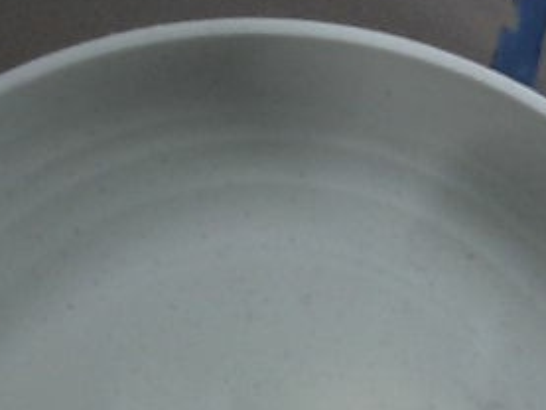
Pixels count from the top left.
> Distance of point (115, 310) from the lens?
18.2 cm
> Point (162, 290) to point (503, 363), how far?
6.8 cm
> Let me know the depth of point (405, 162).
17.6 cm
> I'd like the distance from the camera to point (470, 320).
18.0 cm
> does the camera sit more than 12 cm from point (503, 363)
Reply YES or NO.
YES
> Along the viewing direction, how far away is point (26, 133)?
16.8 cm
> Distance between point (233, 164) and point (115, 310) please
3.6 cm
